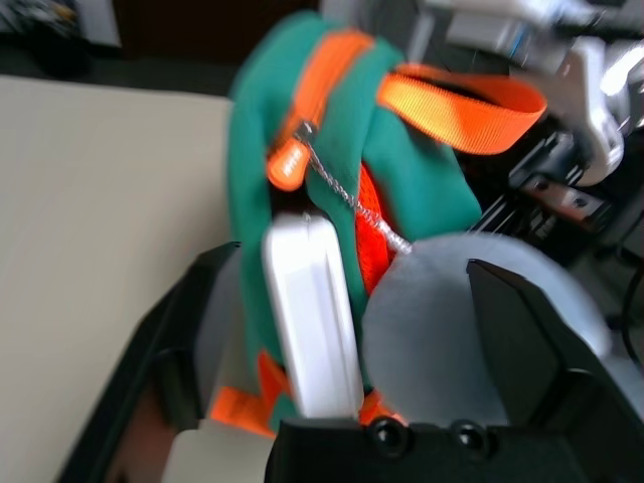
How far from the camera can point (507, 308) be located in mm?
106

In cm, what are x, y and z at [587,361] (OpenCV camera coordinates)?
(5.5, 2.4, 8.1)

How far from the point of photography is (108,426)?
65 mm

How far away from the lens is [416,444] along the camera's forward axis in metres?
0.060

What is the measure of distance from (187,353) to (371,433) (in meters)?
0.041

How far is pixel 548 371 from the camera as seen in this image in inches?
3.35

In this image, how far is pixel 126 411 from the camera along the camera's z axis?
0.067 metres

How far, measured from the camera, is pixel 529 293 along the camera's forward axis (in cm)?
10.2

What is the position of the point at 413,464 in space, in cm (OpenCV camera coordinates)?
(1.3, 3.2, 5.8)

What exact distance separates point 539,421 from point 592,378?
19 mm

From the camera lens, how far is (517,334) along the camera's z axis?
10.0 cm

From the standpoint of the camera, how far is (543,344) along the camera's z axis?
0.088m

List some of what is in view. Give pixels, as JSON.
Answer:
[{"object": "white pencil case", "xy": [311, 313]}]
